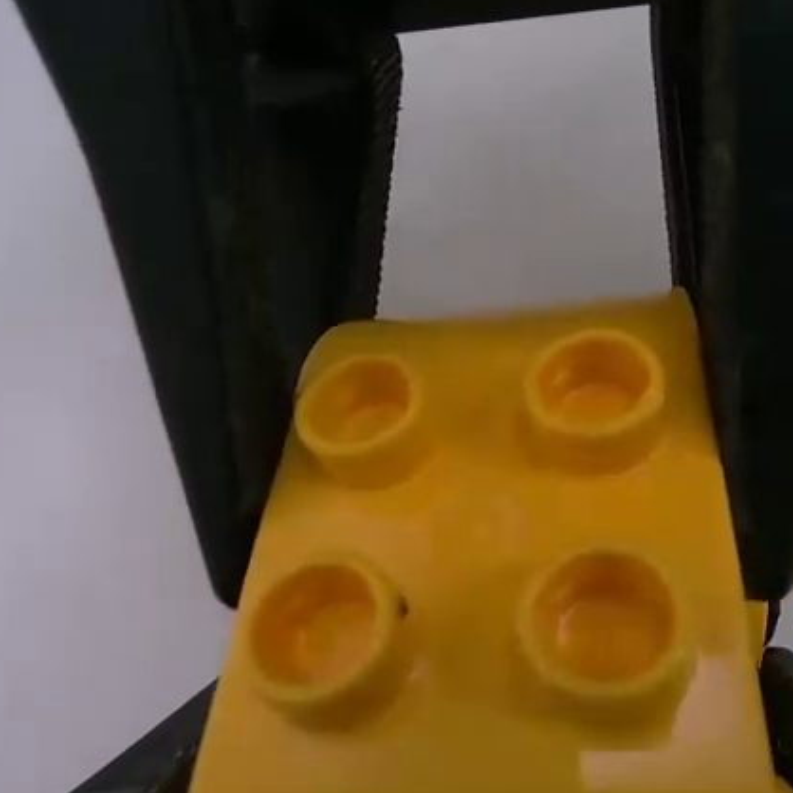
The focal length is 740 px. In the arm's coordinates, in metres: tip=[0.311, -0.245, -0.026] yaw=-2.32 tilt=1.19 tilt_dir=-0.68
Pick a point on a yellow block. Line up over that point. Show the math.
Yellow block: pixel (406, 748)
Spot straight below the gripper: (523, 727)
Offset right in the image ~ 0.000 m
Offset up in the image ~ -0.021 m
Image right, in the arm's axes = (cos(yaw), sin(yaw)) = (cos(-2.32), sin(-2.32)) = (-0.681, -0.732)
Image up, in the arm's axes = (-sin(yaw), cos(yaw)) = (0.732, -0.681)
Move = offset right * image right + offset up * image up = 0.000 * (-0.681, -0.732) + (-0.021) * (0.732, -0.681) = (-0.015, 0.014) m
Goal = tip + move = (0.311, -0.245) + (-0.015, 0.014) = (0.296, -0.231) m
Distance to move = sqrt((-0.015)**2 + 0.014**2) = 0.021 m
Lined up before the move (within 0.02 m)? 0.021 >= 0.02, so no
